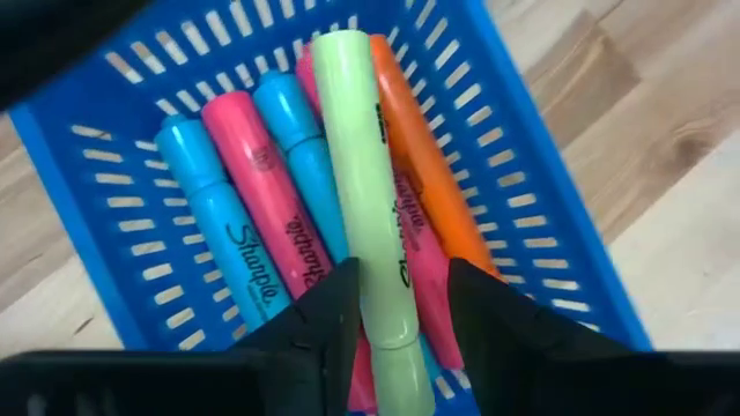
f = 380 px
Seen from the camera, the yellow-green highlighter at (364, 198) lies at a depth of 104 mm.
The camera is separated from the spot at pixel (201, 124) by 129 mm.
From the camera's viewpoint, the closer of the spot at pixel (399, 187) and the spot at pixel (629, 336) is the spot at pixel (629, 336).
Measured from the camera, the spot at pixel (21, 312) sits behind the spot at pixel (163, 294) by 30 mm.
